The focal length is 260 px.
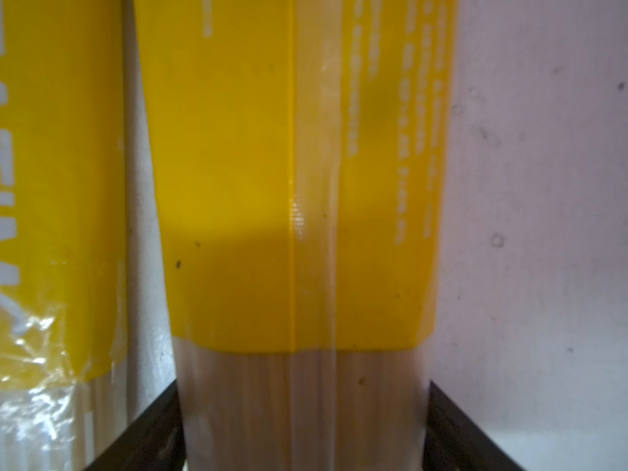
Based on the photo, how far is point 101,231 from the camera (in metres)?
0.074

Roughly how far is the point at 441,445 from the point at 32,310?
119 mm

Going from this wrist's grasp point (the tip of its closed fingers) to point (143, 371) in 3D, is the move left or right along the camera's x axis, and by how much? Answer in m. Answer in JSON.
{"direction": "left", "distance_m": 0.058}

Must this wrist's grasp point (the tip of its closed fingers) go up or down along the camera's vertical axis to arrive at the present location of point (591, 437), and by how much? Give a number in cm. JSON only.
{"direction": "down", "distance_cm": 1.8}

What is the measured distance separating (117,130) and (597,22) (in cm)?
14.5

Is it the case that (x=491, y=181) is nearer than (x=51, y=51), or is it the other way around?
(x=51, y=51)

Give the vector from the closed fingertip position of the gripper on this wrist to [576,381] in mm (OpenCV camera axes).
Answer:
(100, -2, 6)

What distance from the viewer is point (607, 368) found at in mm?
99

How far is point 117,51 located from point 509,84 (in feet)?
0.388

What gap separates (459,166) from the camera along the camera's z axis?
0.290 ft

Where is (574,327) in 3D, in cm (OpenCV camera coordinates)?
(8.9, 2.9, 9.7)

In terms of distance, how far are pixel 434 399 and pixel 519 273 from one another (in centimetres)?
4.9

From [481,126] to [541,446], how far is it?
0.363ft

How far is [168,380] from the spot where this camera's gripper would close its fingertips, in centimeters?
4.9

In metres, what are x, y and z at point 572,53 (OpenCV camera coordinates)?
(0.076, -0.051, 0.084)

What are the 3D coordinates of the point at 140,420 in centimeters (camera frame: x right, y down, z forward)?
(-4.7, 4.7, 6.7)

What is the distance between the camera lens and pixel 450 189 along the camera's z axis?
0.089 meters

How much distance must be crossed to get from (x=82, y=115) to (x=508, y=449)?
0.174 m

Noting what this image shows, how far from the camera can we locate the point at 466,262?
9.3cm

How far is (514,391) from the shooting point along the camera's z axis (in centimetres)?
10.0

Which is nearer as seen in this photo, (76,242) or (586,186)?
(76,242)

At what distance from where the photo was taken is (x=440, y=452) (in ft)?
0.253

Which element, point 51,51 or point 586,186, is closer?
point 51,51

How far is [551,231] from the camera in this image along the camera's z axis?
9.2 cm

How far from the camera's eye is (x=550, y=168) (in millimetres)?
89
